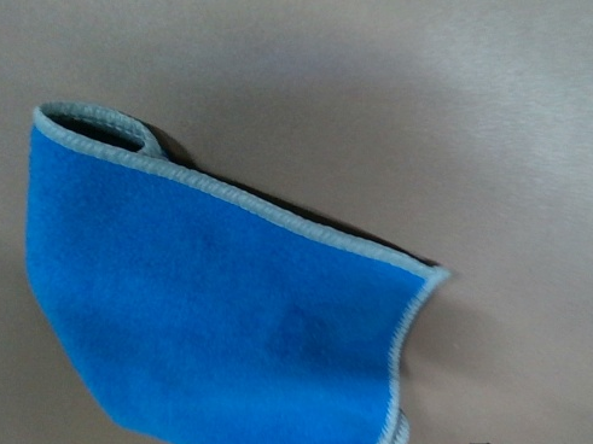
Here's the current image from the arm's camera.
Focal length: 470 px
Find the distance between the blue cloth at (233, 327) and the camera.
19.5 cm
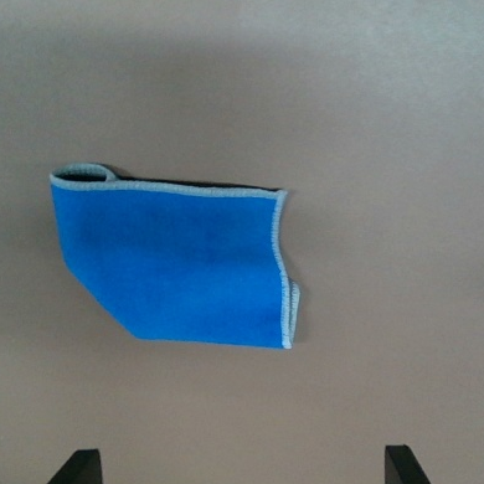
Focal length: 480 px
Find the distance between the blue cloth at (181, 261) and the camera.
36.0 cm
